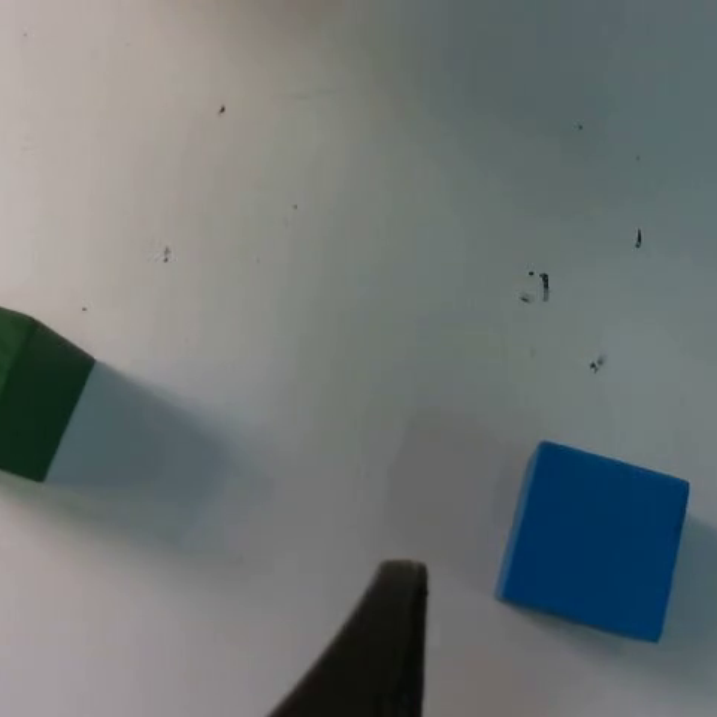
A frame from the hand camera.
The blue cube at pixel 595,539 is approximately five centimetres in width.
